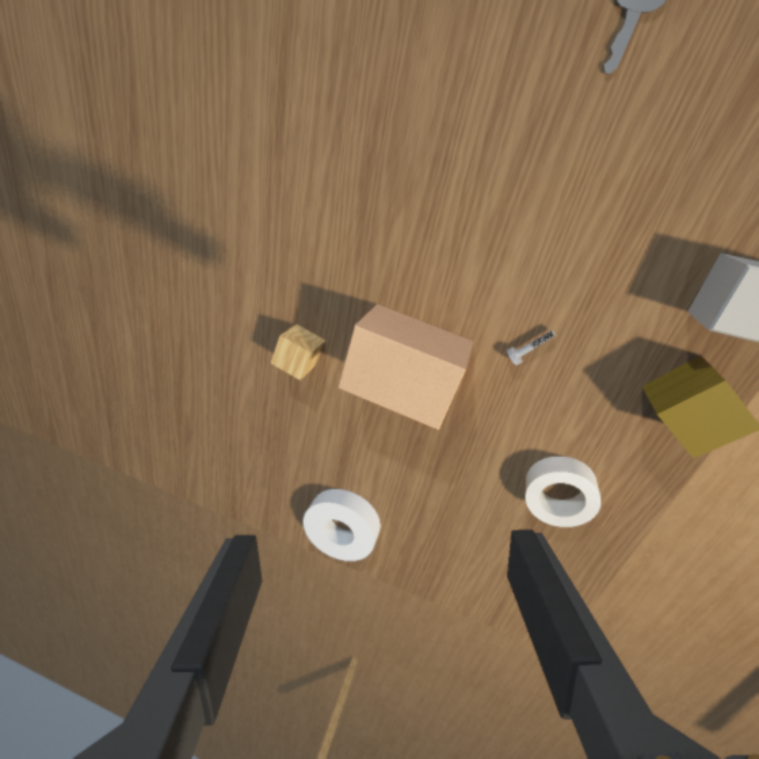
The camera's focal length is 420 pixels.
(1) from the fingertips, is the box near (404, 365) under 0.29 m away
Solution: Yes.
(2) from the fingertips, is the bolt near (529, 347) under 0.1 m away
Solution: No.
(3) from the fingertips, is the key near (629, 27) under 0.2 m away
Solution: No.
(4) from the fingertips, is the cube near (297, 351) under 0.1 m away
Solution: No.
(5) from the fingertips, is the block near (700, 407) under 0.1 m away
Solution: No.
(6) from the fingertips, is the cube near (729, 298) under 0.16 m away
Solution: No.
